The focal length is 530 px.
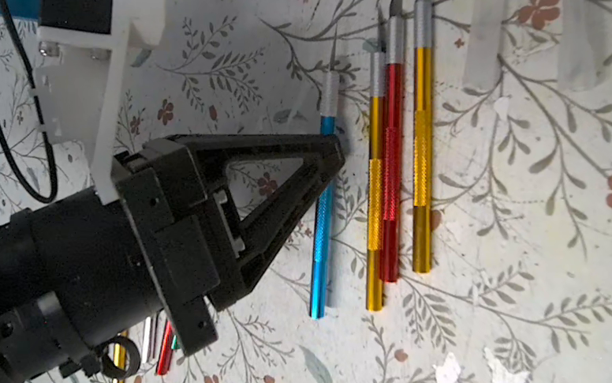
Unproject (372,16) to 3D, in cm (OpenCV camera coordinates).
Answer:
(3.3, -8.1, 25.6)

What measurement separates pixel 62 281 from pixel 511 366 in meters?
0.176

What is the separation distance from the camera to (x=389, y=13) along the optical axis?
0.244 meters

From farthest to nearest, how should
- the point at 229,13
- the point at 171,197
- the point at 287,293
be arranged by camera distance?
the point at 229,13
the point at 287,293
the point at 171,197

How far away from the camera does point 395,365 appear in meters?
0.251

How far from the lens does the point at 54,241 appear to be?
0.674 feet

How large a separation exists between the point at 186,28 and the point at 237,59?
0.055m

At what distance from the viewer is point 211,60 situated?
1.088ft

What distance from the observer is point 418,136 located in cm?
23.4

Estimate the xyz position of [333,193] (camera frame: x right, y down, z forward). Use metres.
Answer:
(0.014, 0.000, 0.268)

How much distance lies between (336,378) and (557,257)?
12.4 cm

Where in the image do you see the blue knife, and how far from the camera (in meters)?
(324, 218), 0.267 meters

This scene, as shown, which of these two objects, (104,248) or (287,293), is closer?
(104,248)

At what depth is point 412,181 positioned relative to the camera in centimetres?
24.4

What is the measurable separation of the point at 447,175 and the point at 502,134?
29 millimetres

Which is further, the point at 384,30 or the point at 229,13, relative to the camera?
the point at 229,13

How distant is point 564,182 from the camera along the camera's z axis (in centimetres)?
20.2

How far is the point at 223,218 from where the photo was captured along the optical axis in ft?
0.698
